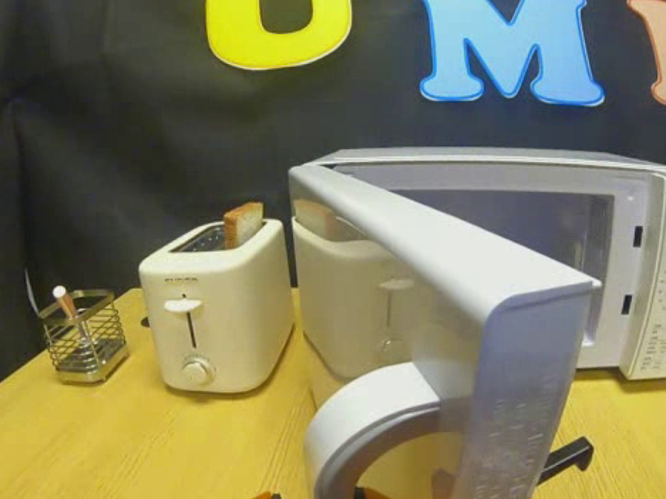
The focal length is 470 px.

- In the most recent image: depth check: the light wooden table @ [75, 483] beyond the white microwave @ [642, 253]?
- no
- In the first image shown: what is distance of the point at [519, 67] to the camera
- about 72.4 centimeters
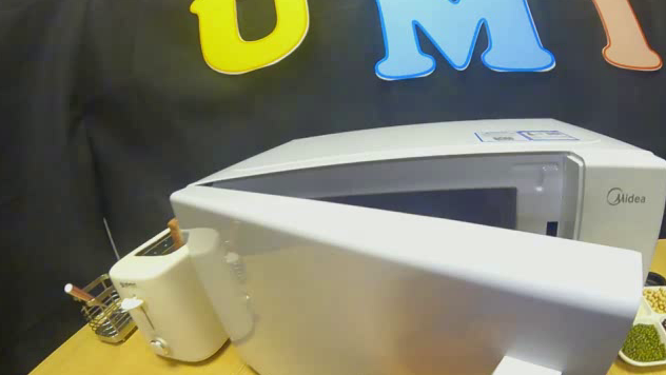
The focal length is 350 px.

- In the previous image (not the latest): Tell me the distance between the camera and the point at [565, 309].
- about 9.4 centimeters
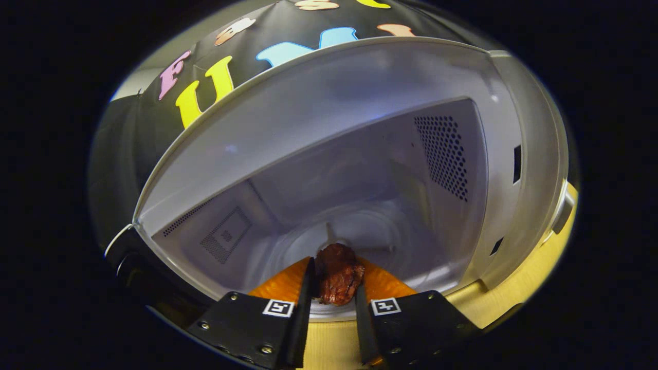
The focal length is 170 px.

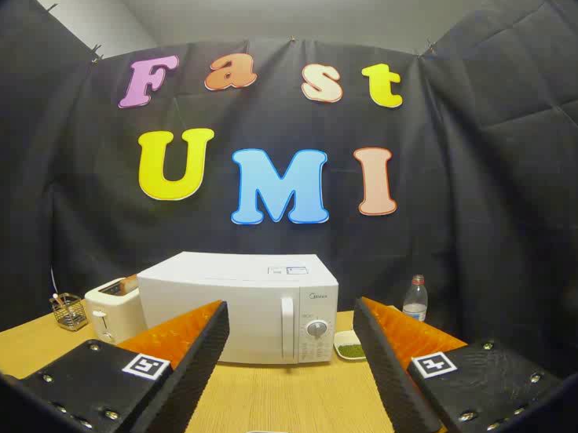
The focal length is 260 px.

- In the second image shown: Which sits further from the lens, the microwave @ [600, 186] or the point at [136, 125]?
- the point at [136, 125]
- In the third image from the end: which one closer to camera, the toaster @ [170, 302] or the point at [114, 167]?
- the toaster @ [170, 302]
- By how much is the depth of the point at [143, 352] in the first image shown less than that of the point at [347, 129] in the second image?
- 9.4 centimeters
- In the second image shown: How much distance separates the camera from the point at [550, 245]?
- about 9.4 centimeters
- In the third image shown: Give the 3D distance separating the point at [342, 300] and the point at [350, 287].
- about 1.2 centimeters
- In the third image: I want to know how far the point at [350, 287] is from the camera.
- about 9.2 centimeters
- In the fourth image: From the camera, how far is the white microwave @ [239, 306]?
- about 43.3 centimeters
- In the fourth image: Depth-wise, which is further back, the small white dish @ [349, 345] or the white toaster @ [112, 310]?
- the small white dish
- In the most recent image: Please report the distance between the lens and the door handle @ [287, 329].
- about 44.3 centimeters
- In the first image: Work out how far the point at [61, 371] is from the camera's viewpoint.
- about 49.0 centimeters
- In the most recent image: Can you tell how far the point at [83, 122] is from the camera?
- about 80.5 centimeters
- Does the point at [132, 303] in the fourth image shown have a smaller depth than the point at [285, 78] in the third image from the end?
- yes
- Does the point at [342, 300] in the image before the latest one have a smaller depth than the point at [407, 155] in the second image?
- yes
